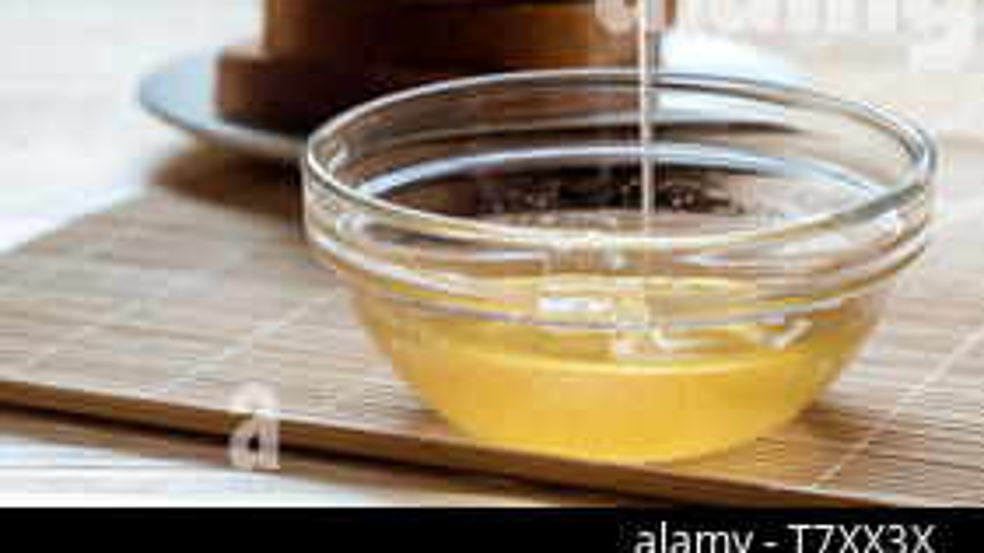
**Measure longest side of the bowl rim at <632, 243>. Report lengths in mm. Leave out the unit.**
102

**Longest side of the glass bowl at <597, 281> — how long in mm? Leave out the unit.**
94

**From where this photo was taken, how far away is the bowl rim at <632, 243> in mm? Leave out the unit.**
517

